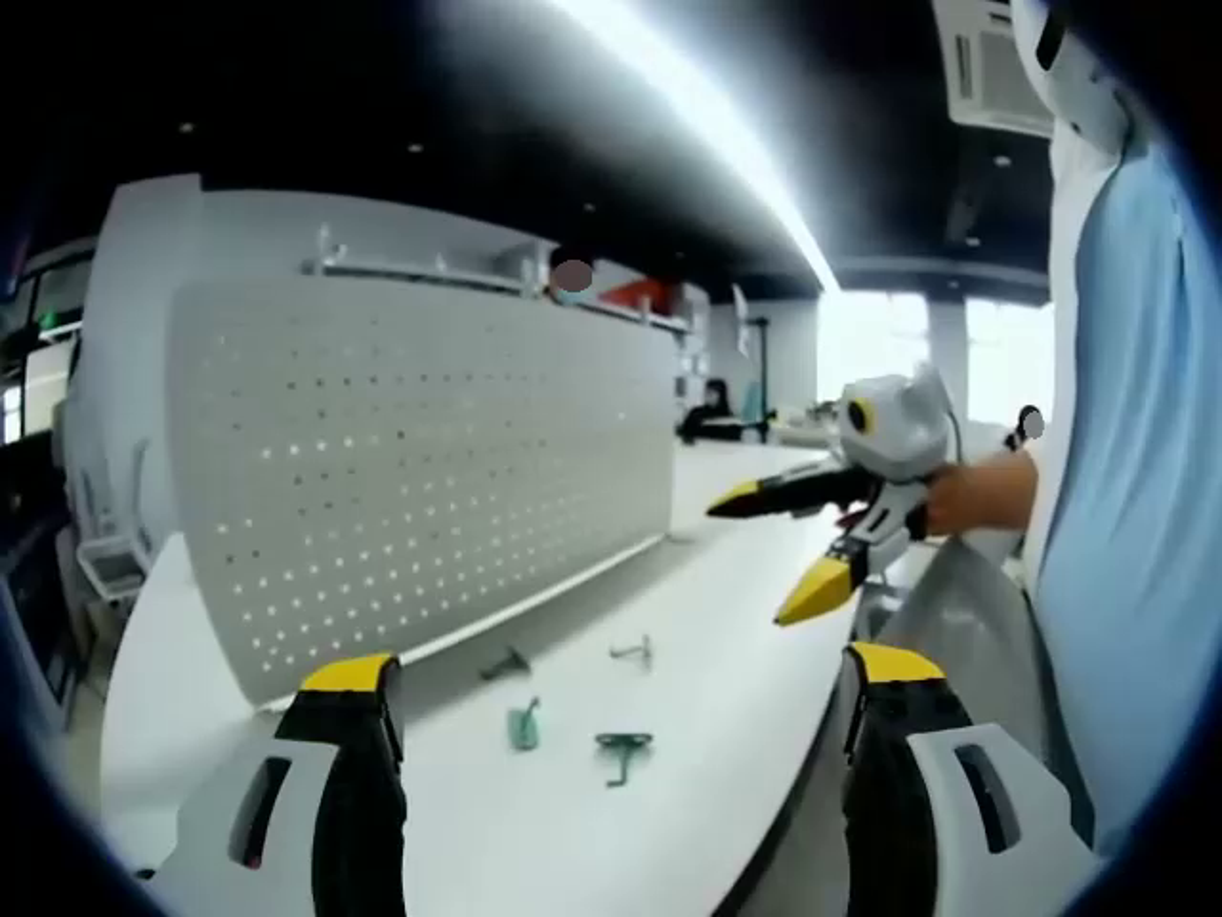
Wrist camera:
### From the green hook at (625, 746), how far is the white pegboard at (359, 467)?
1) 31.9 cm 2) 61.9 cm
1

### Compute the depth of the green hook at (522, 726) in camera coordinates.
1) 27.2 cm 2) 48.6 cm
1

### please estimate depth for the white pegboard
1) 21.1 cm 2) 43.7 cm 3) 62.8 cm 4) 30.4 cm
4

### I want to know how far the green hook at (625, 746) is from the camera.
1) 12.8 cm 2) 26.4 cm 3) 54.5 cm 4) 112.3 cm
2

